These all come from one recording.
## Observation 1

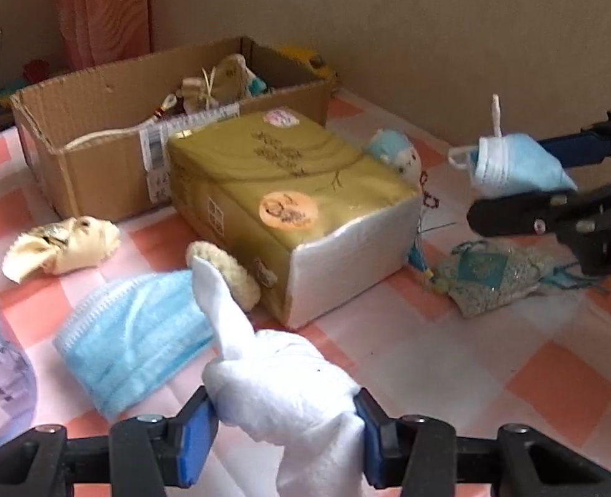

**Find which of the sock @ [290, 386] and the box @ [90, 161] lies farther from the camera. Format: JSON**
{"answer": "box"}

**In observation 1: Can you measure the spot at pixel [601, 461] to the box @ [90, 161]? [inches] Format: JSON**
{"answer_in": 13.3}

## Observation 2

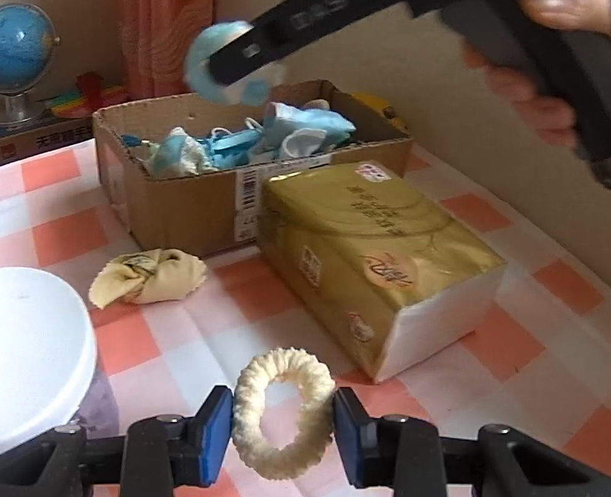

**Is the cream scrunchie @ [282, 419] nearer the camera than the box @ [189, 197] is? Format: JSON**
{"answer": true}

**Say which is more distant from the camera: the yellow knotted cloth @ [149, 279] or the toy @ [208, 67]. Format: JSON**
{"answer": "yellow knotted cloth"}

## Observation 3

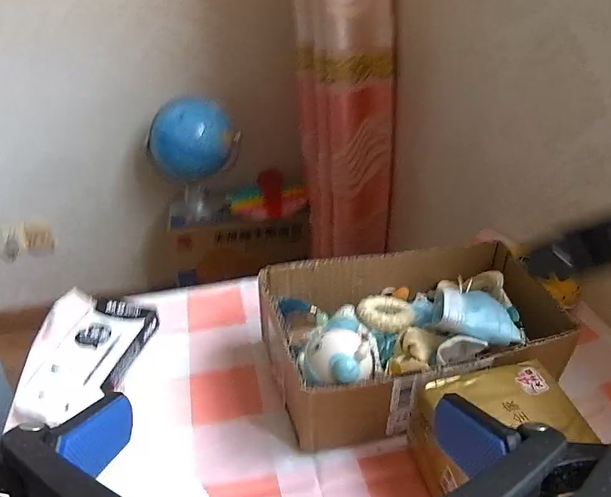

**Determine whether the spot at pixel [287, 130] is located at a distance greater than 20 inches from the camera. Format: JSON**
{"answer": true}

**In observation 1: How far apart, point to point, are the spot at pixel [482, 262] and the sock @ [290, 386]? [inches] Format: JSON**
{"answer_in": 7.4}

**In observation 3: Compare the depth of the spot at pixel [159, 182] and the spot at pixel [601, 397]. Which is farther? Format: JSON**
{"answer": "spot at pixel [159, 182]"}

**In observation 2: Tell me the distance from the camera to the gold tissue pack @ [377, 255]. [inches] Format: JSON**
{"answer_in": 9.6}

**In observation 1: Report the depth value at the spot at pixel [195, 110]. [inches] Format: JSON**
{"answer_in": 16.1}

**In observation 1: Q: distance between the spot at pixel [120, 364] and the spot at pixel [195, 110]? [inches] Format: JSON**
{"answer_in": 11.1}

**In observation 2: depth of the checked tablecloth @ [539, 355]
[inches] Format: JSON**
{"answer_in": 11.0}

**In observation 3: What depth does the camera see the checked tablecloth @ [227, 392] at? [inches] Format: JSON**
{"answer_in": 13.8}

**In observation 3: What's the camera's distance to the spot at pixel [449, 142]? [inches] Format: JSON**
{"answer_in": 27.9}

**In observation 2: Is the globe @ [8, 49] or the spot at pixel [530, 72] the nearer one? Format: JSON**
{"answer": "spot at pixel [530, 72]"}

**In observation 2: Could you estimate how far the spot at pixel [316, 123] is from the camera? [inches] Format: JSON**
{"answer_in": 12.6}

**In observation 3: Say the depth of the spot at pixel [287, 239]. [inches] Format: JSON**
{"answer_in": 43.3}

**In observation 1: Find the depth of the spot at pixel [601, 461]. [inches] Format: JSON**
{"answer_in": 7.5}

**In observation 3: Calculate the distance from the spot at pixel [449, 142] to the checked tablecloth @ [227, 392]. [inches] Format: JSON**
{"answer_in": 21.4}

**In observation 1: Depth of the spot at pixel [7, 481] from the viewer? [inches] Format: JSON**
{"answer_in": 2.7}

